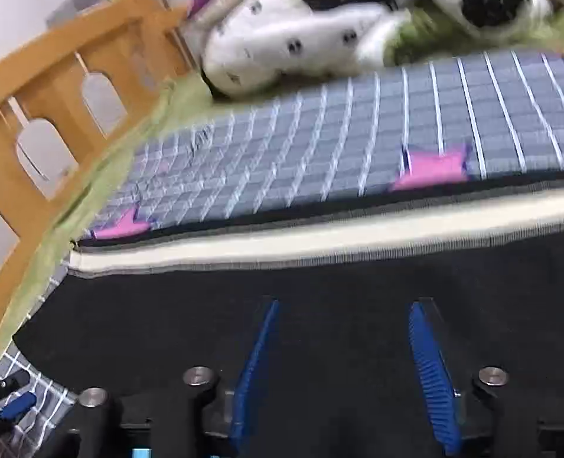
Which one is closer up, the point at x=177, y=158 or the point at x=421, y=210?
The point at x=421, y=210.
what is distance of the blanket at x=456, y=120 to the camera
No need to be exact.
0.39 meters.
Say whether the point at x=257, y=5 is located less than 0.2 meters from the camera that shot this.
No.
